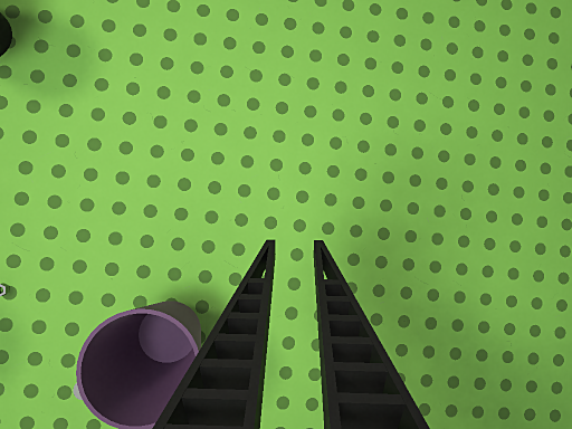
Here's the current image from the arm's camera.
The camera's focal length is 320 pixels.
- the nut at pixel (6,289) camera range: 28.2cm
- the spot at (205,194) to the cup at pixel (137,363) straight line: 15.7cm
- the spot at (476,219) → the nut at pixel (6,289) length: 44.4cm
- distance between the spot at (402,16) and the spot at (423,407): 39.1cm
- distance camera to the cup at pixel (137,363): 27.6cm
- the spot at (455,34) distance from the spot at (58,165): 40.8cm
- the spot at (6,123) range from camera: 29.0cm
